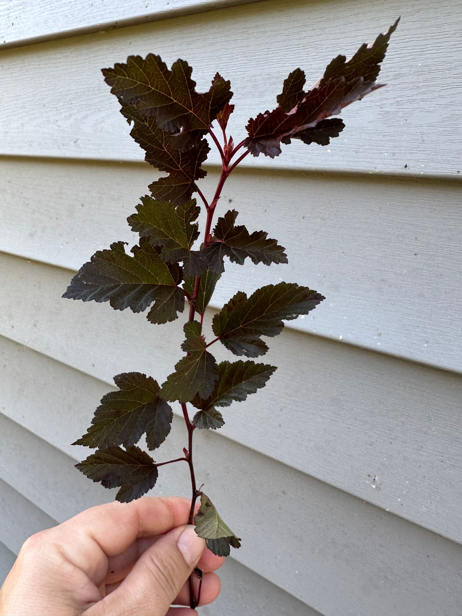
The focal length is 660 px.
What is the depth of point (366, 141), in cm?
43.9
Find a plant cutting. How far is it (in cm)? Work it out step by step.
Location: (200, 261)
Opposite edges: (192, 606), (226, 84)
Apparent span = √((226 - 192)² + (606 - 84)²) = 523 px
True span ≈ 24.4 cm
Depth = focal length × true span / apparent span = 660 × 24.4 / 523 = 30.8 cm
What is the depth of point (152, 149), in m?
0.30
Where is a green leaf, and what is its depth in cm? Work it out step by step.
Location: (167, 93)
Opposite edges: (102, 69), (219, 110)
Apparent span = √((219 - 102)² + (110 - 69)²) = 124 px
True span ≈ 5.1 cm
Depth = focal length × true span / apparent span = 660 × 5.1 / 124 = 27.1 cm
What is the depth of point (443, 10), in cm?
39.7
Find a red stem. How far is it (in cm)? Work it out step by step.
Location: (191, 317)
Opposite edges: (191, 605), (224, 132)
Apparent span = √((224 - 191)² + (605 - 132)²) = 474 px
True span ≈ 22.2 cm
Depth = focal length × true span / apparent span = 660 × 22.2 / 474 = 30.9 cm
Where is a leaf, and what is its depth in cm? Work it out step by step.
Location: (318, 100)
Opposite edges: (249, 149), (398, 21)
Apparent span = √((398 - 249)² + (149 - 21)²) = 196 px
True span ≈ 8.0 cm
Depth = focal length × true span / apparent span = 660 × 8.0 / 196 = 26.9 cm
